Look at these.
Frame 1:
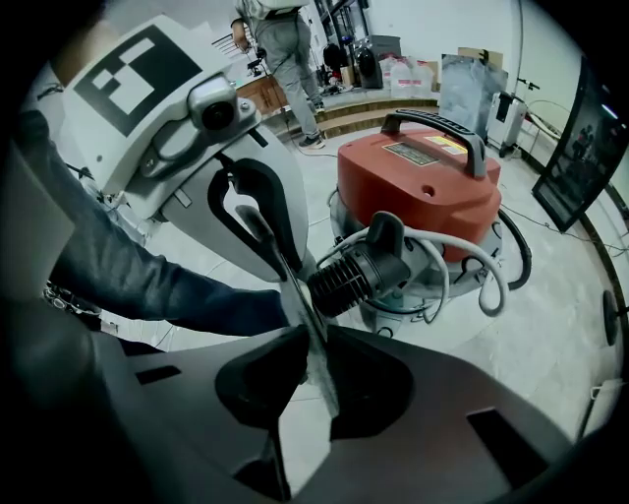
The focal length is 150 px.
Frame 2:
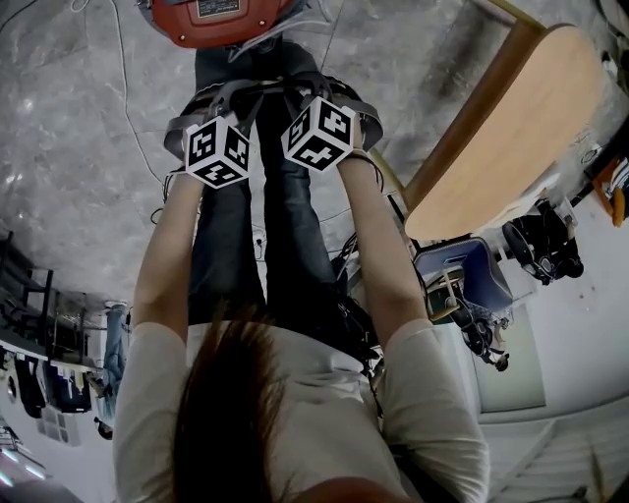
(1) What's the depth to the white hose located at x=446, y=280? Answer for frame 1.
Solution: Roughly 0.119m.
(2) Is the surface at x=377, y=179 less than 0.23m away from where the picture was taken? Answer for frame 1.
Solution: Yes.
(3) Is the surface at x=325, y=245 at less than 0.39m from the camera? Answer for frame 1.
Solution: No.
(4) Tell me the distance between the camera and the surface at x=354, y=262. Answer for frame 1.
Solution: Roughly 0.130m.
